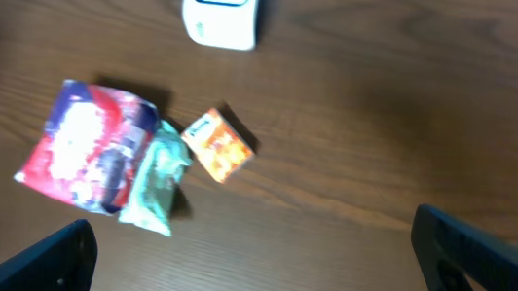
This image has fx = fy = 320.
(1) aligned with the orange foil-wrapped snack bar within 5 centimeters?
Solution: No.
(2) Would the hand remain short of the orange foil-wrapped snack bar following a 46 centimeters forward move along its axis?
Solution: No.
(3) How far must I translate sideways so my jaws align with the packet at (82,165)? In cm, please.
Solution: left: 17.4
(4) How far must you still advance to be level with the packet at (82,165)? In cm, please.
Solution: 21.4
